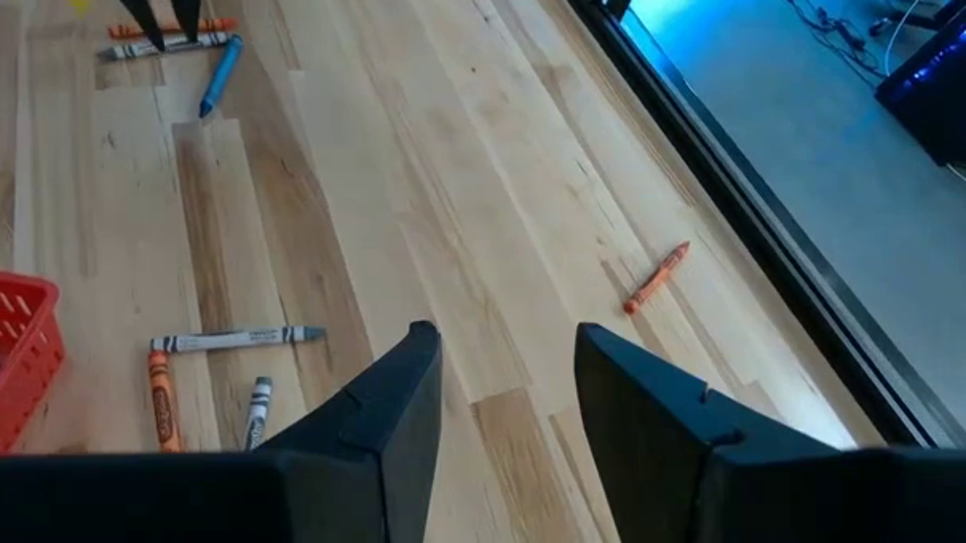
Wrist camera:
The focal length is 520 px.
> Given the gripper's current pointing direction, how far ahead of the fingertips is the blue crayon seen at (232, 50)?
(A) 0.522 m
(B) 0.339 m
B
> To center the gripper on the blue crayon seen at (232, 50), go left or right?
(A) left
(B) right
A
> What's the distance between the gripper's fingertips and the reddish-orange crayon seen at (676, 256)?
(A) 0.176 m
(B) 0.325 m
B
> camera image wise should i go up or down to be aiming at the blue crayon seen at (232, 50)
(A) down
(B) up
B
